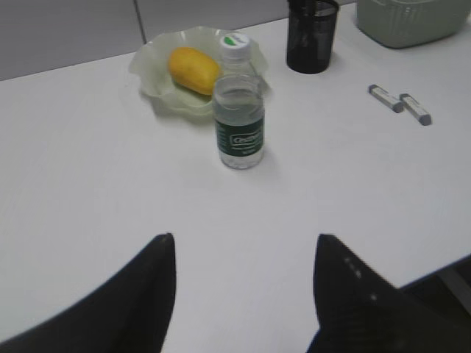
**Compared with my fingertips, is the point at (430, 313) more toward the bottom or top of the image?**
The point at (430, 313) is closer to the bottom edge than the fingertips.

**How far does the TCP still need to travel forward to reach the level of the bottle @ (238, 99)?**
The bottle @ (238, 99) is 30 cm ahead.

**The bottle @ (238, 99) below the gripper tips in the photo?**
No.

